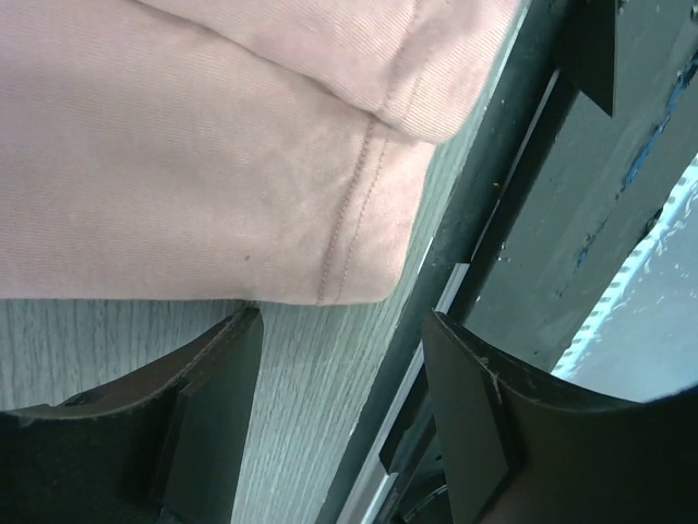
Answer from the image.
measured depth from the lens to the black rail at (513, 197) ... 7.4in.
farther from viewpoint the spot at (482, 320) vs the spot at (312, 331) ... The spot at (482, 320).
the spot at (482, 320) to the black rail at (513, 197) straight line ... 2.6in.
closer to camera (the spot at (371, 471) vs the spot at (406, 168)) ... The spot at (406, 168).
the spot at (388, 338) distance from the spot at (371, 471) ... 5.2in.
